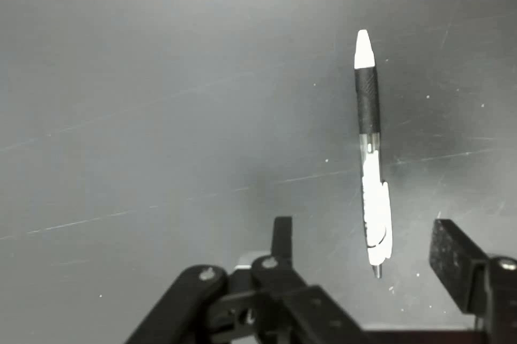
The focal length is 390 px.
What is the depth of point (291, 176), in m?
0.236
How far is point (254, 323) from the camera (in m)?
0.119
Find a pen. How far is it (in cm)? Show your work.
Position in the image: (375, 186)
Endpoints: (365, 30), (380, 276)
Span in the image = sqrt((380 - 365)^2 + (276 - 30)^2) = 246 px
Physical span ≈ 14.3 cm
Depth = focal length * physical span / span in the image = 390 * 14.3 / 246 = 22.7 cm
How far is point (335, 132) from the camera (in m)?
0.227
